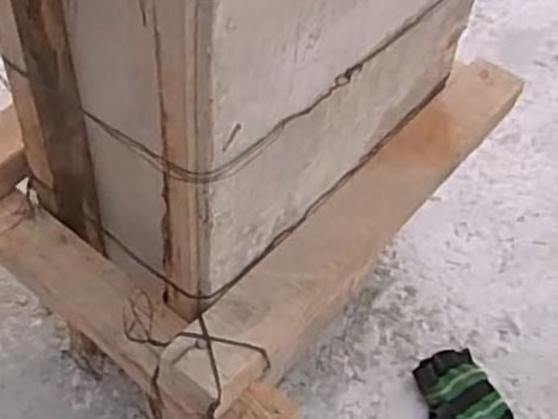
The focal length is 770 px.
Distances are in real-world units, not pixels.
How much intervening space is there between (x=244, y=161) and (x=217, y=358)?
0.148 metres

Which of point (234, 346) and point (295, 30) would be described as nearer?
point (295, 30)

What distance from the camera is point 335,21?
493mm

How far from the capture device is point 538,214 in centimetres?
108.6

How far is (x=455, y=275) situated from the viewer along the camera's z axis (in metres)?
1.008

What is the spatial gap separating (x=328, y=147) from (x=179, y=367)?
0.662 feet

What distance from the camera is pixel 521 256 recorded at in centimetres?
104.0

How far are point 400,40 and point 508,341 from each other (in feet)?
1.570

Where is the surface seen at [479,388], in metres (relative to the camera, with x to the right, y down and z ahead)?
(0.223, 0.202, 0.882)

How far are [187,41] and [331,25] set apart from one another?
0.405 ft

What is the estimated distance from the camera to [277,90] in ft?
1.583

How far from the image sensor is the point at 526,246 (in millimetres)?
1050

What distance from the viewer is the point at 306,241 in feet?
2.060

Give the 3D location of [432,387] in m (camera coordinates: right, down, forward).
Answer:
(0.169, 0.199, 0.869)

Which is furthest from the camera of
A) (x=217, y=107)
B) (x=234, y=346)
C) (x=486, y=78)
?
(x=486, y=78)

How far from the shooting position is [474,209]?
108.3cm

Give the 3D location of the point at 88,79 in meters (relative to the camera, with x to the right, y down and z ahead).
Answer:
(-0.135, -0.091, 0.540)

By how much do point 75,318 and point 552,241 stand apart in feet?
2.266

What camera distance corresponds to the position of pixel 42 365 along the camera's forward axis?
88.3cm

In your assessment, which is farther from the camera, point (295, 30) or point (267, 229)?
point (267, 229)

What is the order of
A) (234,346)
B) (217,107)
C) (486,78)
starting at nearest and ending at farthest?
(217,107) < (234,346) < (486,78)

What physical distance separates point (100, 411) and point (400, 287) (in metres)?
0.403
